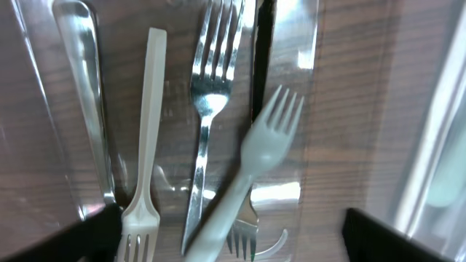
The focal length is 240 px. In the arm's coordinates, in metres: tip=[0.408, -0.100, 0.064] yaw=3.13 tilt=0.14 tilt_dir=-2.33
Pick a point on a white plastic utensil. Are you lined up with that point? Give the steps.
White plastic utensil: pixel (141, 217)
Spot straight below the gripper: (223, 146)
Error right in the image ≈ -0.058 m
Error up in the image ≈ -0.052 m
Image right, in the arm's axes = (cos(yaw), sin(yaw)) = (cos(3.13), sin(3.13)) = (-1.000, 0.012)
Image up, in the arm's axes = (-sin(yaw), cos(yaw)) = (-0.012, -1.000)
Move = error right × image right + error up × image up = -0.058 × (-1.000, 0.012) + (-0.052) × (-0.012, -1.000) = (0.059, 0.051) m
New position = tip + move = (0.408, -0.100) + (0.059, 0.051) = (0.467, -0.049) m
Distance to move = √(0.059² + 0.051²) = 0.078 m
Lined up (within 0.02 m)? 0.078 ≥ 0.02, so no
